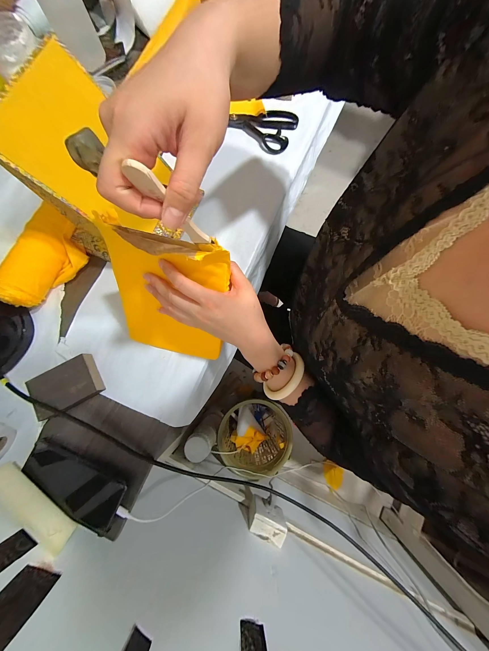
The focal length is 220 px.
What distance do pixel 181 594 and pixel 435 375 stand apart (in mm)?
495

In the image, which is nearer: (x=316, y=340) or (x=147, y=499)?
(x=316, y=340)

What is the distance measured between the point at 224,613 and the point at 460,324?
0.531 m

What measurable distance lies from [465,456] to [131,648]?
415mm

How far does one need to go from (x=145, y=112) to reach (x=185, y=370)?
0.336 meters

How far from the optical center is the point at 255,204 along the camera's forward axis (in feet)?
1.482

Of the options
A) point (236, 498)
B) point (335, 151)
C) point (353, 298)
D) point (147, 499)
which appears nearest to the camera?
point (353, 298)

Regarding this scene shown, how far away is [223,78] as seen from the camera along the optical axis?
0.152 meters

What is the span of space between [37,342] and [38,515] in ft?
0.874

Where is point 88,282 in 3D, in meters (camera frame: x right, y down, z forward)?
(-0.295, -0.081, 0.423)

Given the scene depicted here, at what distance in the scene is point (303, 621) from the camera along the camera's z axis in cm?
39.8

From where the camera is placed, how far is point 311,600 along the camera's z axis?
1.462 feet

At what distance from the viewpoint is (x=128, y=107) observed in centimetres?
13.1

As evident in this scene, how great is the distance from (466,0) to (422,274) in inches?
7.86

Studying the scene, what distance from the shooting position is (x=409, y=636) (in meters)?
0.466

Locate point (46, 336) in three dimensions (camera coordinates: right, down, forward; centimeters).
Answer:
(-35.7, 1.9, 40.4)

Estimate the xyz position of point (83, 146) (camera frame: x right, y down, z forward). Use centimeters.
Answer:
(-20.9, -23.3, 29.1)

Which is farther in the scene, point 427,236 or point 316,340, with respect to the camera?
point 316,340

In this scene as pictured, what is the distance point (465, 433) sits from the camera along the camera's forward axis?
153 mm

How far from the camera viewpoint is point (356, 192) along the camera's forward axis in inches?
9.97

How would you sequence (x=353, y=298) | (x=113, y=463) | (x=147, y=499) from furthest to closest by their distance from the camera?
(x=147, y=499)
(x=113, y=463)
(x=353, y=298)

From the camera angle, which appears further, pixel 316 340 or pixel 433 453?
pixel 316 340

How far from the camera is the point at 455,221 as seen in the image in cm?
16.2
